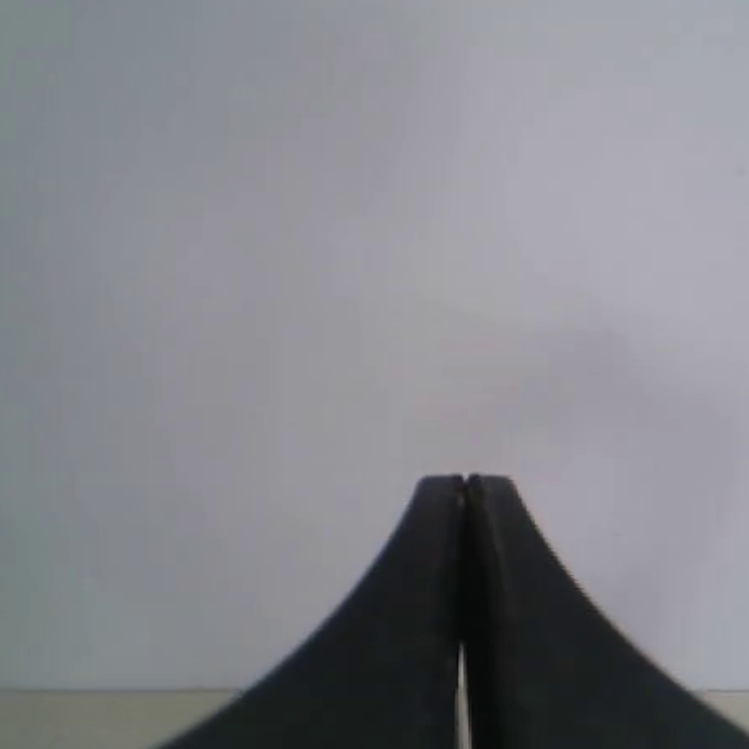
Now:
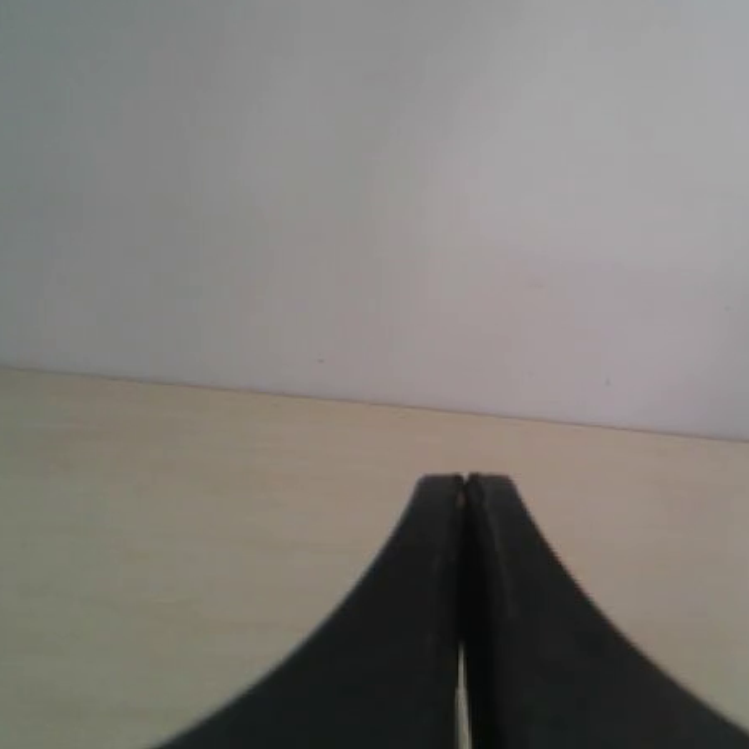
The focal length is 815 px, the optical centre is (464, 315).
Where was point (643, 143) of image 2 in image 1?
[474, 436]
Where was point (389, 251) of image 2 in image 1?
[243, 546]
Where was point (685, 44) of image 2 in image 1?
[502, 355]
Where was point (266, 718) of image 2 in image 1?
on the gripper
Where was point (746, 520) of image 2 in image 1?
out of view
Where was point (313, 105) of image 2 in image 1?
[169, 421]
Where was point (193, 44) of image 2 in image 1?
[53, 375]
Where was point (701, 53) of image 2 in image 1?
[517, 362]
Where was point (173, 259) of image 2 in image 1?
[21, 573]
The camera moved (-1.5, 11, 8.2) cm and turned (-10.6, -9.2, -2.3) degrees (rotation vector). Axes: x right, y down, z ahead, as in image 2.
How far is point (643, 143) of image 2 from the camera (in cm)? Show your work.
Same point in image 1: (474, 436)
Lens distortion: small
With the camera's turn undone = (474, 436) rotated by (10.6, 9.2, 2.3) degrees = (604, 288)
Disparity in y = 288 - 143 = 145 px
Pixels from centre = 288 - 315 = -27 px
Depth = (focal length * move down - pixels from centre * move ahead) / disparity = (815 * 11 - (-27) * 8.2) / 145 = (8965 - (-221.4)) / 145 = 9186.4 / 145 = 63.4 cm
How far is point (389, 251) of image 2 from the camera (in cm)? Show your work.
Same point in image 1: (243, 546)
Lens distortion: small
With the camera's turn undone = (243, 546) rotated by (10.6, 9.2, 2.3) degrees = (378, 379)
Disparity in y = 379 - 251 = 128 px
Pixels from centre = 379 - 315 = 64 px
Depth = (focal length * move down - pixels from centre * move ahead) / disparity = (815 * 11 - 64 * 8.2) / 128 = (8965 - 524.8) / 128 = 8440.2 / 128 = 65.9 cm
